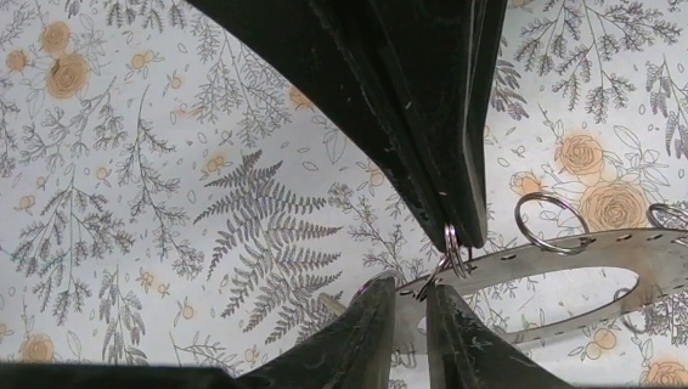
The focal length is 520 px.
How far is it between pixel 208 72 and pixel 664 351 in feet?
1.214

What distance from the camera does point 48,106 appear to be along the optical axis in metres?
0.462

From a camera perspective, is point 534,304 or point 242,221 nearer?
point 534,304

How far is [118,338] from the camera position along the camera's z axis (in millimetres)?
385

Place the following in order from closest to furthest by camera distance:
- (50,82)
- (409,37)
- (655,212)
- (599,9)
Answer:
1. (409,37)
2. (655,212)
3. (599,9)
4. (50,82)

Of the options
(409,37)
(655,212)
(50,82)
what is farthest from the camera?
(50,82)

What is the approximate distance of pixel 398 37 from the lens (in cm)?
8.7

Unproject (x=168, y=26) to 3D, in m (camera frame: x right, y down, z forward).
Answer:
(-0.137, -0.133, 0.446)

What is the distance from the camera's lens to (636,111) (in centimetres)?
31.4

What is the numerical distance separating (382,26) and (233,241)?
0.308 meters

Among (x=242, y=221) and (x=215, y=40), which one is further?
(x=215, y=40)

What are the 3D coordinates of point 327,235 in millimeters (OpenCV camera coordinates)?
(-10, 28, 356)

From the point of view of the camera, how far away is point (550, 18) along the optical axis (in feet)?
1.143

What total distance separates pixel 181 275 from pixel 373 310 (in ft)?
0.962

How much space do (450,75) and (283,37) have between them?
0.097 feet

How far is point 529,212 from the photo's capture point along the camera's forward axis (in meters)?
0.318

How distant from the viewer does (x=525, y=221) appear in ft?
1.042

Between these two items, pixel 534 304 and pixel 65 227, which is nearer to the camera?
pixel 534 304

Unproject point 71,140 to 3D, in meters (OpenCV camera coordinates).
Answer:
(-0.213, -0.041, 0.446)

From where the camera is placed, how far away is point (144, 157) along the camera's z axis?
420 mm

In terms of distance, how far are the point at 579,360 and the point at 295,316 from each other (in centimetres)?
18.1

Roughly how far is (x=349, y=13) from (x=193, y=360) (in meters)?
0.325

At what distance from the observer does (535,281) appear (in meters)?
0.305
